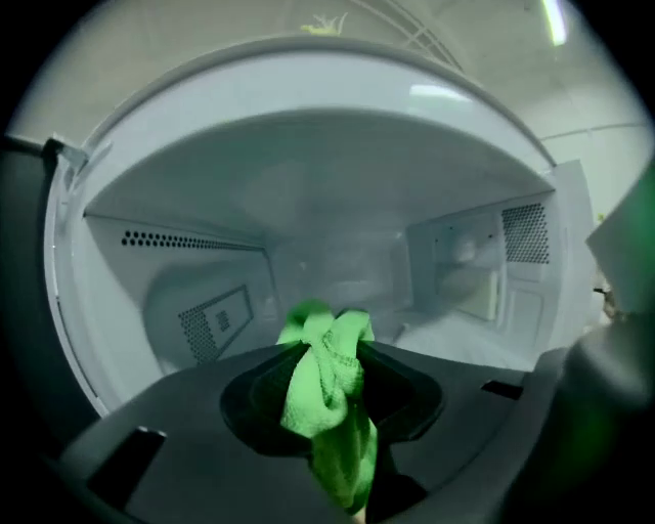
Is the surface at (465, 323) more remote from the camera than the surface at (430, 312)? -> nope
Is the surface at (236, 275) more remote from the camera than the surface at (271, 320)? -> nope
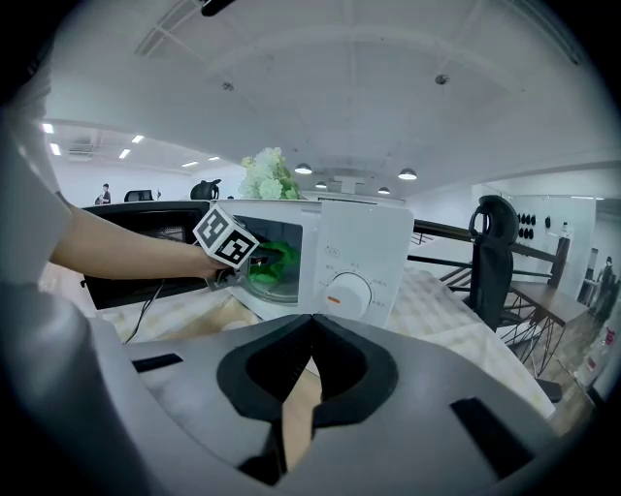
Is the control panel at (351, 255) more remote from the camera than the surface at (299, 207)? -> nope
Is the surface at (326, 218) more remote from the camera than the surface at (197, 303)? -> nope
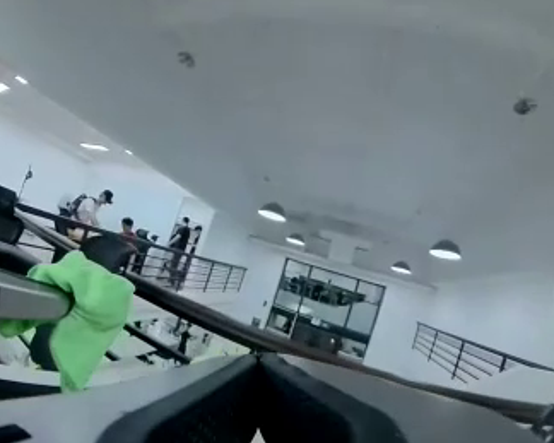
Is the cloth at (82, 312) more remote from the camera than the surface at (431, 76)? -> nope
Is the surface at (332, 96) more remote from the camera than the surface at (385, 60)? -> yep
